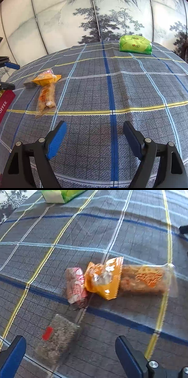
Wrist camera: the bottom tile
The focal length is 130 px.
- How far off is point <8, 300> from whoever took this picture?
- 212 millimetres
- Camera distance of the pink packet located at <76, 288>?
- 169 millimetres
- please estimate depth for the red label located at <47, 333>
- 150 millimetres
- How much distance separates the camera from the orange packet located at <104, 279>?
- 162 millimetres
